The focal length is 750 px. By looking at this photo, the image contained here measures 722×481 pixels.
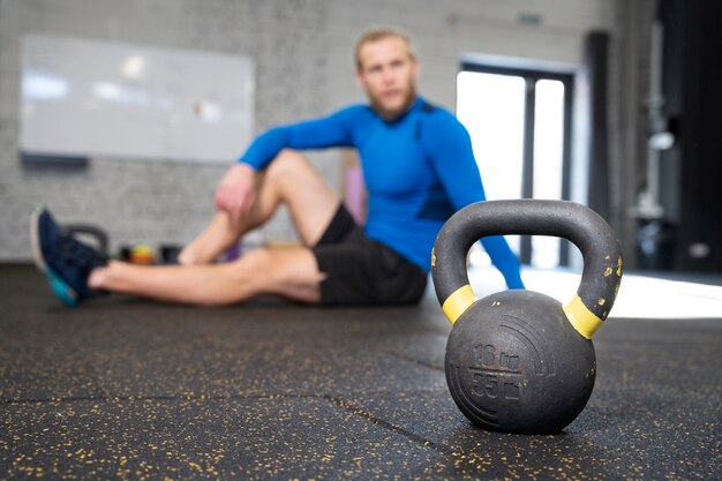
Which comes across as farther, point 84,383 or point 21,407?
point 84,383

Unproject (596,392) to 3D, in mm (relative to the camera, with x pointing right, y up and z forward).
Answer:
(332, -214, 1055)

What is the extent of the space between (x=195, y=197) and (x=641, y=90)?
4.19 meters

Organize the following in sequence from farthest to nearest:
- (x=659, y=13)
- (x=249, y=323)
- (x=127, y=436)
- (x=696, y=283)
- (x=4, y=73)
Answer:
(x=659, y=13) → (x=4, y=73) → (x=696, y=283) → (x=249, y=323) → (x=127, y=436)

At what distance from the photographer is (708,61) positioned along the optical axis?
5855mm

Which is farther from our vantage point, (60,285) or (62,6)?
(62,6)

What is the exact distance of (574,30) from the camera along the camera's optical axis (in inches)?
270

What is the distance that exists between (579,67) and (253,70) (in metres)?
3.05

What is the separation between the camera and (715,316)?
8.12 ft

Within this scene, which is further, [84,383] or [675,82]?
[675,82]

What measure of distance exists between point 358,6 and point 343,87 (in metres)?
0.69

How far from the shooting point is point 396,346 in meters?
1.49

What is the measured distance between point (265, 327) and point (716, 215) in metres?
5.03

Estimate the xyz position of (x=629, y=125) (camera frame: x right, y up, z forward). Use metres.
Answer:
(2.47, 1.06, 6.90)

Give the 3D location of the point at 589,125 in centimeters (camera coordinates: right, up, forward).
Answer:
(203, 102, 663)

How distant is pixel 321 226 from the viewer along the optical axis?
87.6 inches

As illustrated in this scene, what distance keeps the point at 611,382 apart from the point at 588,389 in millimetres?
422

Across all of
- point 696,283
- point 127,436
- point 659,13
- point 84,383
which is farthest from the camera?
point 659,13

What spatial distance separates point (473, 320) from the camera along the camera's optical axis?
0.77 m

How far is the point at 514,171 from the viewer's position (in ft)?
21.6

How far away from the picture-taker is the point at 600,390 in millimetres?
1074

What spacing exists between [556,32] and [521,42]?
0.38m

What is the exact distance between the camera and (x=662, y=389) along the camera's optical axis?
111 cm
